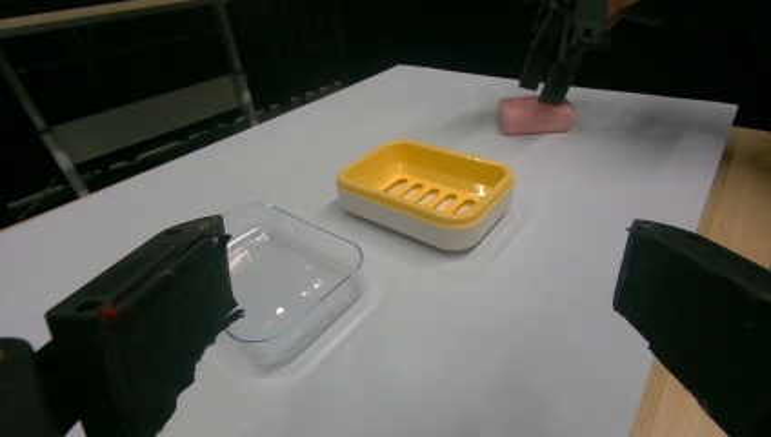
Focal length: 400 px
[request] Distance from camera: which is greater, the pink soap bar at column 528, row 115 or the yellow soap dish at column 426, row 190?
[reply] the pink soap bar
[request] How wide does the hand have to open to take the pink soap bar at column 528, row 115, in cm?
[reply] 4.1 centimeters
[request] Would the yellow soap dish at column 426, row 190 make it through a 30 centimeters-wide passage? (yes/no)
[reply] yes
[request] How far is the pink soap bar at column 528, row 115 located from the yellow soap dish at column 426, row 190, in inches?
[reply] 6.9 inches
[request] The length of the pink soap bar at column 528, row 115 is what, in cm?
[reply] 8.2 centimeters
